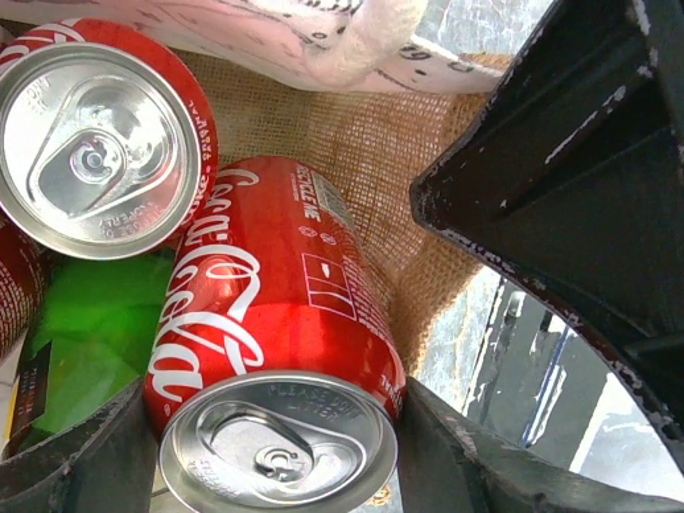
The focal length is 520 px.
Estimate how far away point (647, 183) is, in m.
0.082
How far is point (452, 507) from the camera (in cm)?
9.2
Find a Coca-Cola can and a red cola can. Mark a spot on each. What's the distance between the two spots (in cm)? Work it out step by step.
Coca-Cola can: at (99, 155), depth ≈ 12.8 cm
Red cola can: at (275, 382), depth ≈ 10.5 cm
Offset across the image ≈ 6.9 cm
Depth offset = 12.8 - 10.5 = 2.3 cm
Total distance = sqrt(offset across the image^2 + depth offset^2) = sqrt(6.9^2 + 2.3^2) = 7.3 cm
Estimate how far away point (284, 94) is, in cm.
23.5
